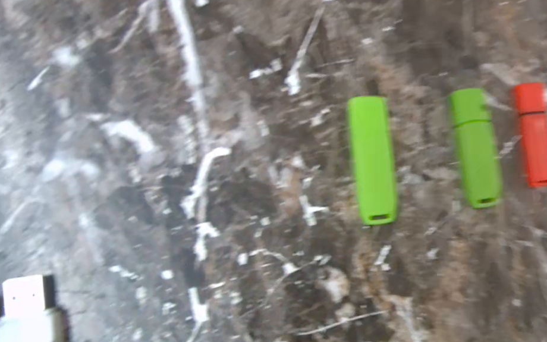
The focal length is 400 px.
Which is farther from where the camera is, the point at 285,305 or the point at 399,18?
the point at 399,18

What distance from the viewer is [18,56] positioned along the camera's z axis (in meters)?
0.191

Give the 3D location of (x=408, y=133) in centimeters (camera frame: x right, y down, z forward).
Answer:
(7.1, -1.8, 20.0)

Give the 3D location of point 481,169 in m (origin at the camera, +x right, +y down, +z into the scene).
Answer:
(0.108, -0.001, 0.191)

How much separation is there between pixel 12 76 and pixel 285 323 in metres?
0.145

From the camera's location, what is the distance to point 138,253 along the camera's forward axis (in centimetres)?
18.2

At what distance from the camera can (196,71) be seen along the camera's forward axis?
196 millimetres

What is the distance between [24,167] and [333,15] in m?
0.147

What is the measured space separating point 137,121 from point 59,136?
0.095 ft

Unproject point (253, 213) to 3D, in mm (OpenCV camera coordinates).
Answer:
(-7, 19, 187)

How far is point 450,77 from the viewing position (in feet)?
0.680

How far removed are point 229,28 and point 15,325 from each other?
0.140 metres

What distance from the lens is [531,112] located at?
20.0 centimetres

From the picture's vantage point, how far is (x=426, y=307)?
0.611ft

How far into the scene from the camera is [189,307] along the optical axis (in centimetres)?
17.9

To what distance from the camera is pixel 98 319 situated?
0.581ft

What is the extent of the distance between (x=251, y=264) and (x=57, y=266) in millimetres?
74

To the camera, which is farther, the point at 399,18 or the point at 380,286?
the point at 399,18

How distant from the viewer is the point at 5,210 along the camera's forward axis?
7.15 inches

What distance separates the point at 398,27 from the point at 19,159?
7.02 inches
